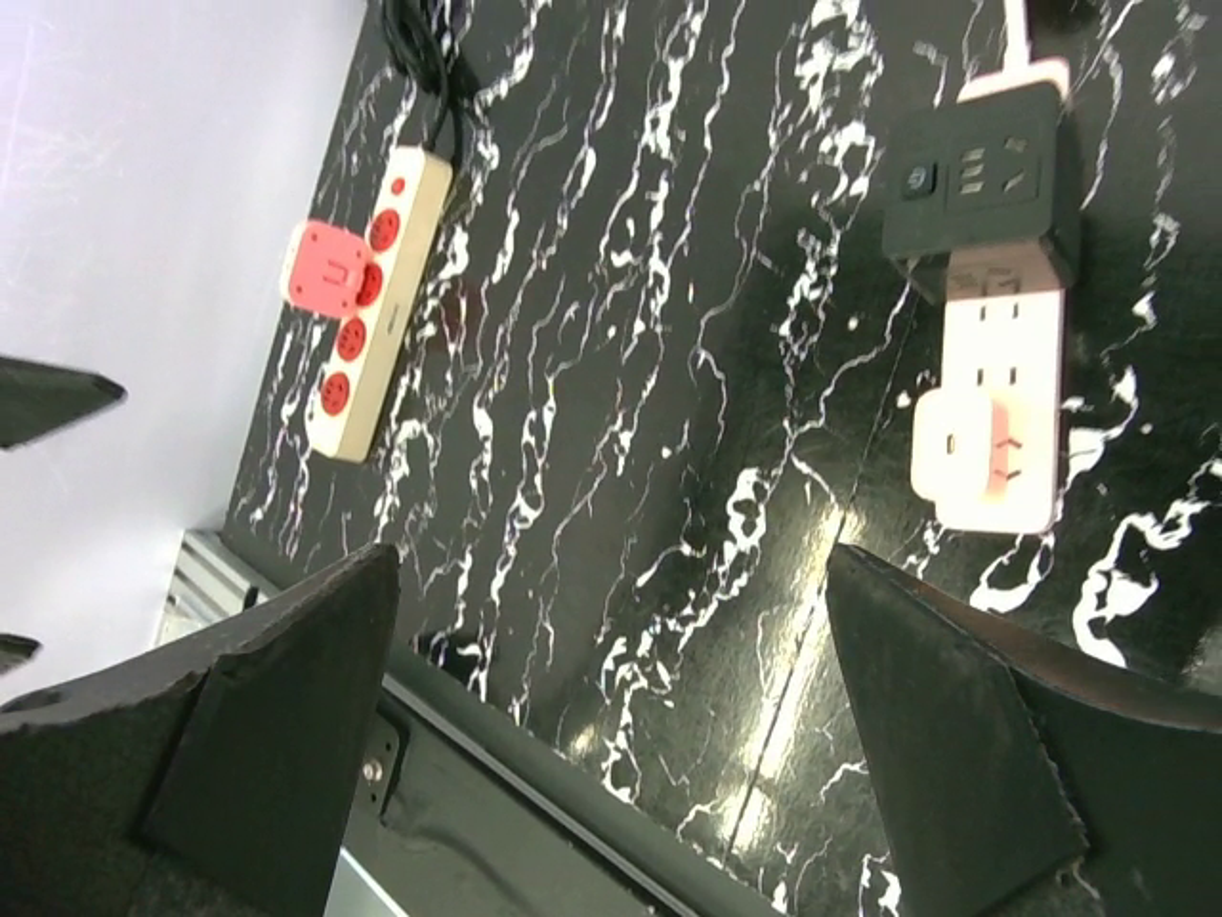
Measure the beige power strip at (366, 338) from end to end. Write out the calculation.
Actual size ≈ 24.3 cm
Edges: (330, 454), (426, 154)
Size in the image = √((426 - 330)² + (454 - 154)²) = 315 px
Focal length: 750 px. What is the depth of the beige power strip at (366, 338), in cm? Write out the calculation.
Distance from the camera = focal length × actual size / size in the image = 750 × 24.3 / 315 = 57.9 cm
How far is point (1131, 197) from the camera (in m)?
0.315
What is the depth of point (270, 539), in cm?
68.3
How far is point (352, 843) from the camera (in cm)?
55.6
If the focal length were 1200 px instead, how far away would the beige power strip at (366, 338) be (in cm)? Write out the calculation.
Distance from the camera = focal length × actual size / size in the image = 1200 × 24.3 / 315 = 92.6 cm
